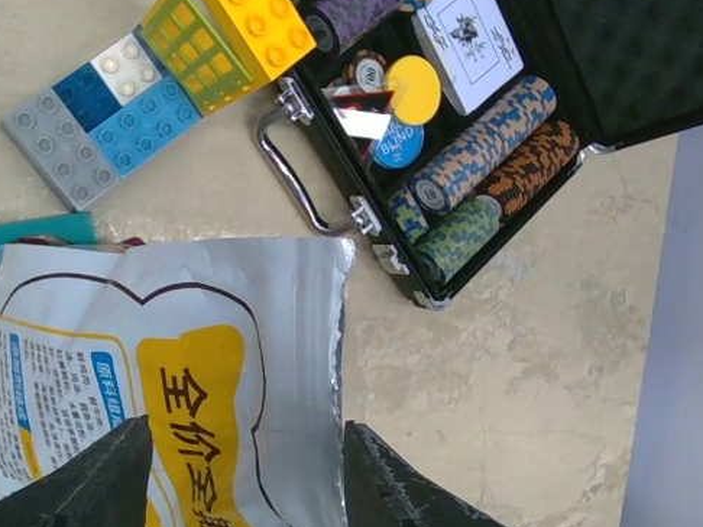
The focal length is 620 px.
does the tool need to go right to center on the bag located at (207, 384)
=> Nope.
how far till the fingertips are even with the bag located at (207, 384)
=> About 3.0 cm.
